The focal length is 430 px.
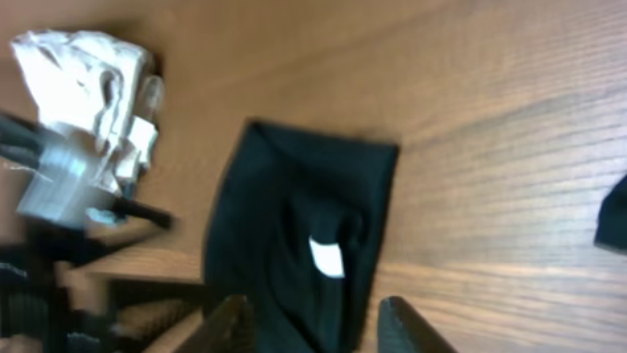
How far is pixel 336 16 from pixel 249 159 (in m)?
0.178

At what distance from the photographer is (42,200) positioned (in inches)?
9.51

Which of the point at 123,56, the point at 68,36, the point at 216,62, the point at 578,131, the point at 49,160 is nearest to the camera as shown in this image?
the point at 49,160

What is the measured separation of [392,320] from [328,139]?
35.0cm

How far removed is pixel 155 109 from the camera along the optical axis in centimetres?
66.1

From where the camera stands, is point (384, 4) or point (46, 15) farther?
point (46, 15)

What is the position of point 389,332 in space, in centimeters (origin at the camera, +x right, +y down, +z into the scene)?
(1.5, 3.0, 8.4)

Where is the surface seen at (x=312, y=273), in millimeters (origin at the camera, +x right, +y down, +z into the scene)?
(0, 85, 381)

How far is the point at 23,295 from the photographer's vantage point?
23.3cm

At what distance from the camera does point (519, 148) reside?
0.315m

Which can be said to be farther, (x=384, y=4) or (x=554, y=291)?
(x=384, y=4)

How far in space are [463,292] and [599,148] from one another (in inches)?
5.63

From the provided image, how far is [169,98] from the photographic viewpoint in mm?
637

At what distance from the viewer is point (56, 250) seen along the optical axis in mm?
261

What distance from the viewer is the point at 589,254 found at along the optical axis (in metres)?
0.284

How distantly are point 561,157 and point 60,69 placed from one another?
693 millimetres

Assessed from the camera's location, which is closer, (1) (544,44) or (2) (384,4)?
(1) (544,44)

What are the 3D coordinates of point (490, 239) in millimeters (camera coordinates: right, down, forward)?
(134, 48, 326)

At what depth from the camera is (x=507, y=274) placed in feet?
1.042

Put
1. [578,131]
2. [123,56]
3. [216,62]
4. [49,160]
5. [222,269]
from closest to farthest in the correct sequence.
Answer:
1. [49,160]
2. [578,131]
3. [222,269]
4. [216,62]
5. [123,56]

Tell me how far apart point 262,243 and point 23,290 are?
0.218m

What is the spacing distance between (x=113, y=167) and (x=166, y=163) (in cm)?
8.0

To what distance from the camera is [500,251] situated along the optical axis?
321 millimetres
